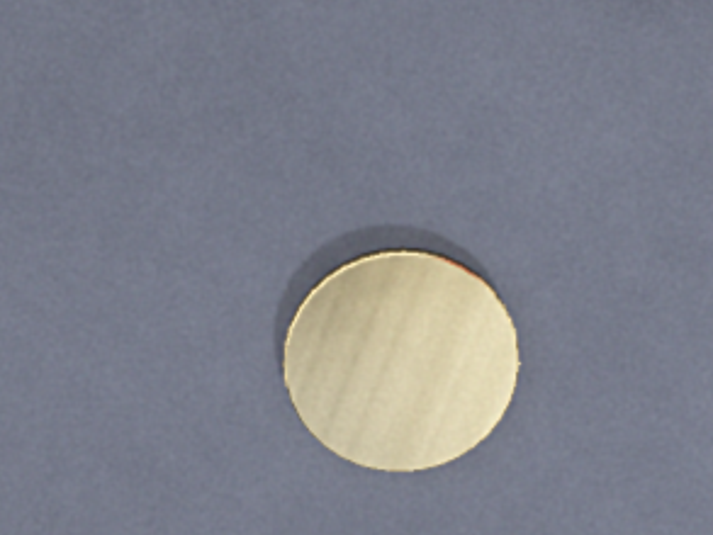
Looking at this photo, what's the depth of the box @ (x=198, y=79) in inches?
Answer: around 5.5 inches
How far is the coin @ (x=400, y=358) from the box @ (x=198, y=79) in inches?
Answer: around 1.4 inches
Check: point (x=446, y=154) nearer than 10 inches to camera?
Answer: yes
how far away is the coin @ (x=400, y=358) from the camera in this shot
In inches, please.
Answer: around 5.8 inches
What is the depth value of point (x=631, y=212) in inches?
Answer: around 5.7 inches
